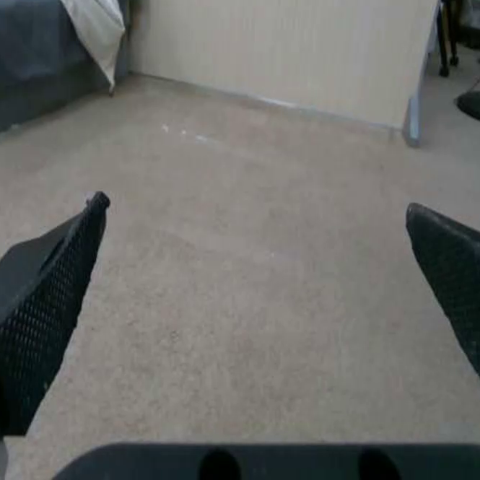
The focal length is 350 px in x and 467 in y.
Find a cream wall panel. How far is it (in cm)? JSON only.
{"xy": [289, 25], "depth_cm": 127.0}
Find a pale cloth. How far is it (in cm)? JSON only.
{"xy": [89, 6], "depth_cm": 114.0}
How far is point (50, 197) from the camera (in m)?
0.78
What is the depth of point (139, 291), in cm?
57.3
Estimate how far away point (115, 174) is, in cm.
87.3
